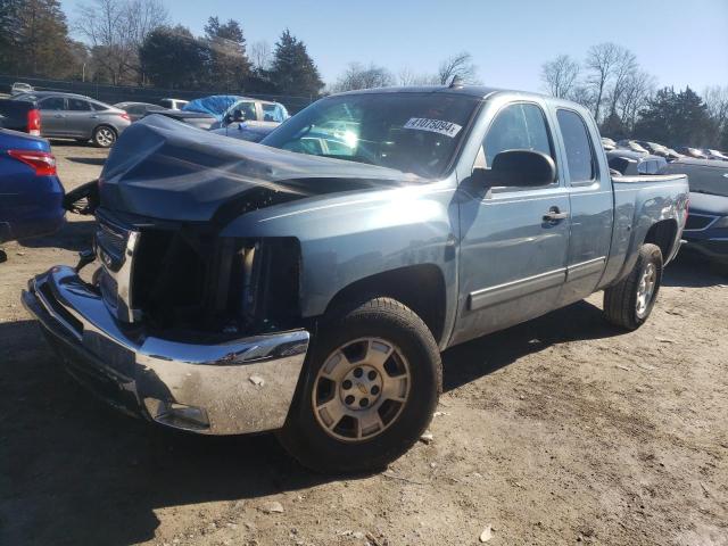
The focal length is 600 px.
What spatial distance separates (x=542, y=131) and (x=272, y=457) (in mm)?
2735

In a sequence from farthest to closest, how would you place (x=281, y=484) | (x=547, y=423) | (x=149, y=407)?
(x=547, y=423)
(x=281, y=484)
(x=149, y=407)

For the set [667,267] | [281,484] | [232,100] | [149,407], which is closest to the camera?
[149,407]

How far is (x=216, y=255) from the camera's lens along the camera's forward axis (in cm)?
253

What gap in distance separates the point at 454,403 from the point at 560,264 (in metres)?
1.16

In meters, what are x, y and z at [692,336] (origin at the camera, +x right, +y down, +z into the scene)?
(3.09, 0.60, 5.65)

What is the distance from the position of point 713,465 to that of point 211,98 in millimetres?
20691

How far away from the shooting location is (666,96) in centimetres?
7219

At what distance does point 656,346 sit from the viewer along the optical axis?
5238mm

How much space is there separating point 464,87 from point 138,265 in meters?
2.42

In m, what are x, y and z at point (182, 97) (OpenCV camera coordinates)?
(-12.66, -12.26, 41.81)

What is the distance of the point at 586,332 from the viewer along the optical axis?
5.44 metres

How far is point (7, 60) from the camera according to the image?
162 ft

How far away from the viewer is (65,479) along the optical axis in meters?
2.67

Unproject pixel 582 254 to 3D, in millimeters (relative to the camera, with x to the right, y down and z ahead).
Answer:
(1530, -131, 4188)

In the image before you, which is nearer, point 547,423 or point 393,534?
point 393,534

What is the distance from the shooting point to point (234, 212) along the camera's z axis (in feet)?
8.02

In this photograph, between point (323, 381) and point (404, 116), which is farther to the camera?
point (404, 116)

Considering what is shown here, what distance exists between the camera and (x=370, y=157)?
3.53 meters

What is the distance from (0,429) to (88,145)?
1901 cm

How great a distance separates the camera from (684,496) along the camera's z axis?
9.90ft

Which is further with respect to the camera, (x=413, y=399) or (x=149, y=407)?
(x=413, y=399)

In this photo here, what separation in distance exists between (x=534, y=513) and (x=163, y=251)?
2065 mm
